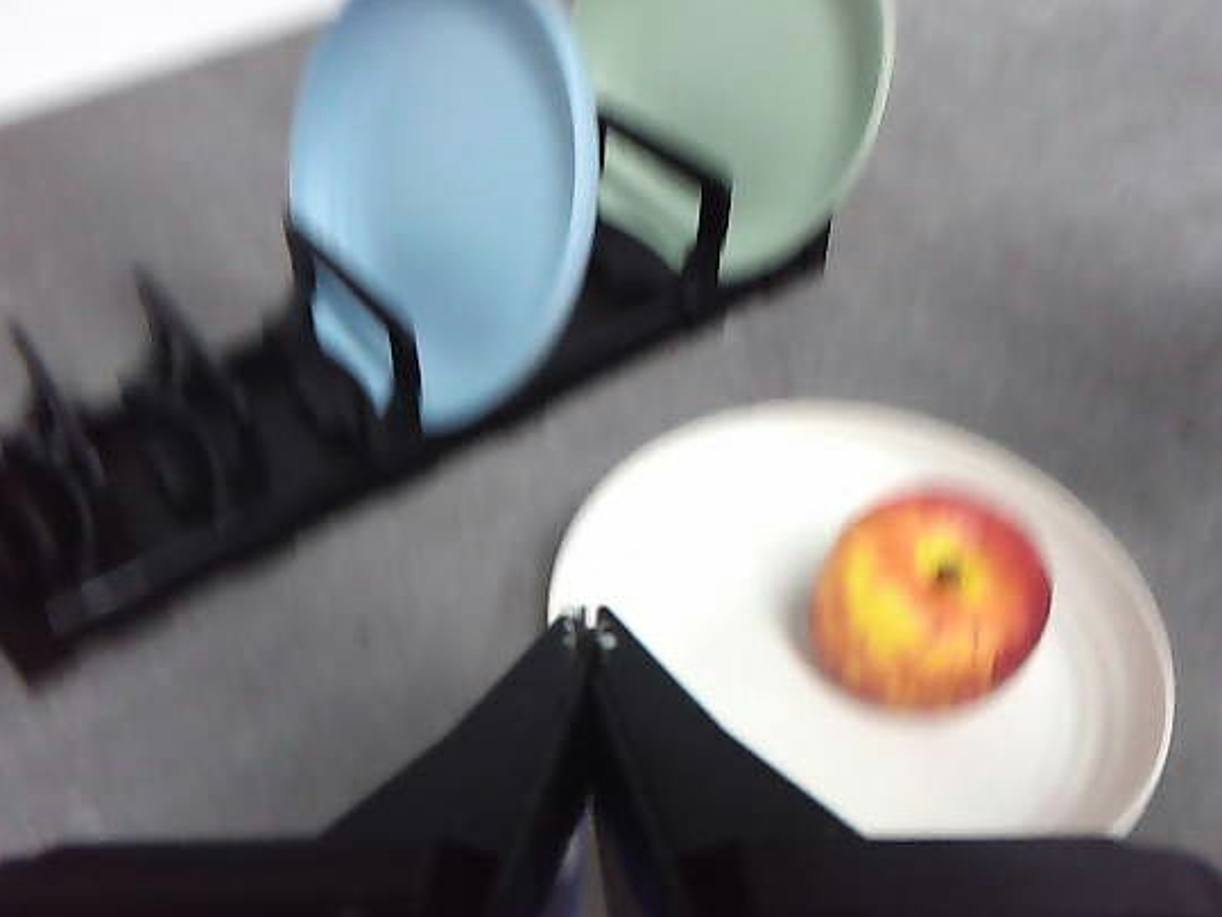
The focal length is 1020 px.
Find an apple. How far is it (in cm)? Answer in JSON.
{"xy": [935, 592], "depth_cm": 31.3}
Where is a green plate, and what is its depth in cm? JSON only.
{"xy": [734, 7], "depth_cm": 48.5}
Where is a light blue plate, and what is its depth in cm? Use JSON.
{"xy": [442, 150], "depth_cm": 44.5}
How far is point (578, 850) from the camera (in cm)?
11.4
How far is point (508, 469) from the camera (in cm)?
44.4
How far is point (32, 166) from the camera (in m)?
0.65
